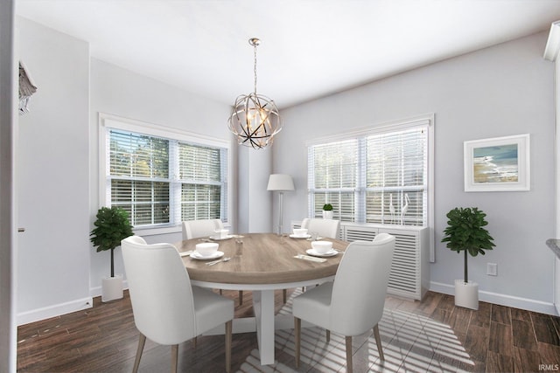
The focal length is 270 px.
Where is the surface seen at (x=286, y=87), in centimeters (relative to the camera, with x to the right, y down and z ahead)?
(10, -150, 406)

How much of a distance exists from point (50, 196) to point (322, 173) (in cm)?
353

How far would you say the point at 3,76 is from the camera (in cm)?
56

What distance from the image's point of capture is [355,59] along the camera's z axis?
3215 mm

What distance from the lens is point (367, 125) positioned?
3.86 meters

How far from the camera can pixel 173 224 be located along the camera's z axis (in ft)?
13.0

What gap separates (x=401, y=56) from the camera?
3.13m

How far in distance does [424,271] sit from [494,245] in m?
0.74

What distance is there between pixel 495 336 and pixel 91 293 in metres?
4.04

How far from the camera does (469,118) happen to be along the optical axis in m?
3.04

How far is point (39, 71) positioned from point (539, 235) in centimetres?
520

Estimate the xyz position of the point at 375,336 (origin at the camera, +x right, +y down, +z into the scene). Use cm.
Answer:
(67, 105, 187)

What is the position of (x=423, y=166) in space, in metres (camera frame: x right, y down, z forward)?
(1.84, -0.26, 3.41)

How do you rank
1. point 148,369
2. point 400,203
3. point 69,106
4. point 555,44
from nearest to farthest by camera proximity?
point 148,369
point 555,44
point 69,106
point 400,203

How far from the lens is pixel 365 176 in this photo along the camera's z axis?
13.0ft

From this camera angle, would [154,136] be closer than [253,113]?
No

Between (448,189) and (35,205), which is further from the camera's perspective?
(448,189)

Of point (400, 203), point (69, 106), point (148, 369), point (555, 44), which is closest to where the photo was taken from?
point (148, 369)

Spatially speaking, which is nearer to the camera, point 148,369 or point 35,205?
point 148,369

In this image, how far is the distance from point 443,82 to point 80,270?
4631mm

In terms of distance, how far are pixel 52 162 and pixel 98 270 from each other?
4.36 ft

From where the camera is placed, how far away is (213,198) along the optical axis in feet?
15.0

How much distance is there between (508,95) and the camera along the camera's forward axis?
281cm
